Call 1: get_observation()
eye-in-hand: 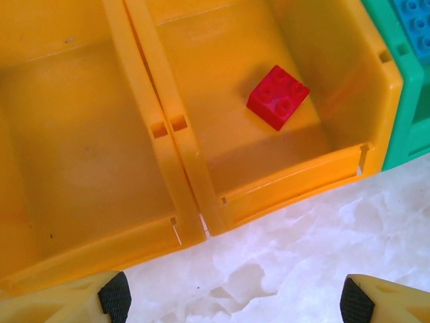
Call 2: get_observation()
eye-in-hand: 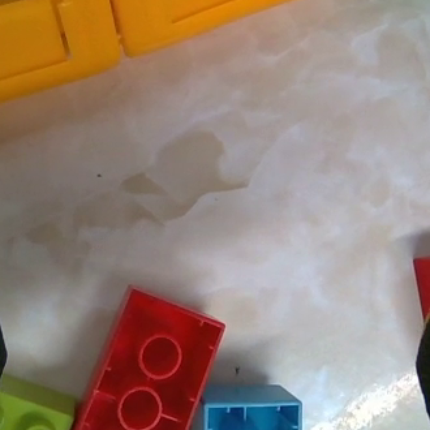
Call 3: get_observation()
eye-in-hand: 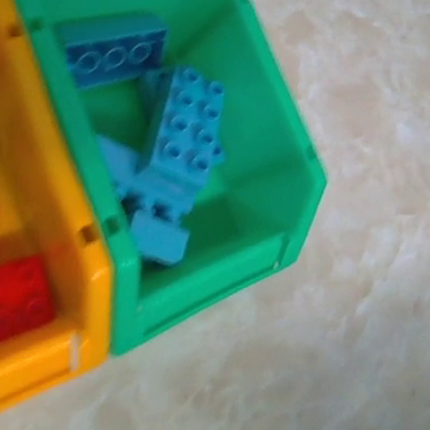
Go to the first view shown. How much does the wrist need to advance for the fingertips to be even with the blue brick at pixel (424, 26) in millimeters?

181 mm

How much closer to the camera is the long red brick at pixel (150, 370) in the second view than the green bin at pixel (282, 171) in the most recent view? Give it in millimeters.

123 mm

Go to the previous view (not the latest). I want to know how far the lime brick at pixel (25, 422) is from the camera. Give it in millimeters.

147 mm

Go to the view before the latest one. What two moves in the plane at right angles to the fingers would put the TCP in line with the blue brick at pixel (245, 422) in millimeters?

12 mm to the right, 77 mm down

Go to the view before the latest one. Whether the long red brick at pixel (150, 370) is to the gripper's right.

no

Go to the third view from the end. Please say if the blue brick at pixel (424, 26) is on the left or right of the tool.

right

